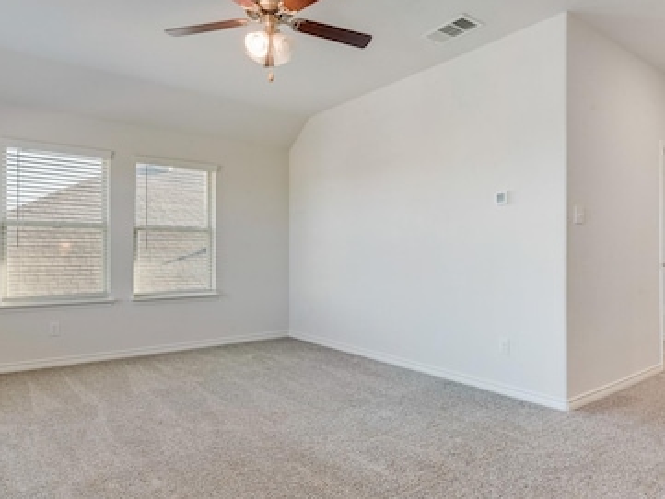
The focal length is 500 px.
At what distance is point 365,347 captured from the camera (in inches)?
206

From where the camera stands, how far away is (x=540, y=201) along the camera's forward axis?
360 cm

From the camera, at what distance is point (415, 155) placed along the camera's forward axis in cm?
468

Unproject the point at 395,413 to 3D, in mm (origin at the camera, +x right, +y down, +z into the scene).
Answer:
(443, 1145, 3440)

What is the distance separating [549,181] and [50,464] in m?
3.58

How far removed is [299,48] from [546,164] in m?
2.13

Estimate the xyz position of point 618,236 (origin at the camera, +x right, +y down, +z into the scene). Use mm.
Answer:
(2304, -102, 3926)

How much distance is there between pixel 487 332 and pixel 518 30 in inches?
92.1

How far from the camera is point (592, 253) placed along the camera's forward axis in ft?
12.0

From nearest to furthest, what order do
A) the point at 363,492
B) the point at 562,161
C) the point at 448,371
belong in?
the point at 363,492, the point at 562,161, the point at 448,371

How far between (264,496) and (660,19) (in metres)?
4.02

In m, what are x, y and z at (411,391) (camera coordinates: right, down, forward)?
(0.64, 1.14, 3.96)

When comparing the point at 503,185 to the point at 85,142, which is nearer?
the point at 503,185

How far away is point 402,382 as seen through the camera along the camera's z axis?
424cm

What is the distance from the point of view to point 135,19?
3.51 metres

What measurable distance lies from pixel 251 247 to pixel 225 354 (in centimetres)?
142

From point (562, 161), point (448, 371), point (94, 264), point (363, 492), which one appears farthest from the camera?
point (94, 264)

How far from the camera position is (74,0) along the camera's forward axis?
3259mm

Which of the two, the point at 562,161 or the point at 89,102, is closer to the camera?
the point at 562,161

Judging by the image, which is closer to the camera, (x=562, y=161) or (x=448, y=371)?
(x=562, y=161)

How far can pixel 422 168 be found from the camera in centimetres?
461

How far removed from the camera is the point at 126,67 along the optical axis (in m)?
4.40

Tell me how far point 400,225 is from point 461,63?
1557 mm
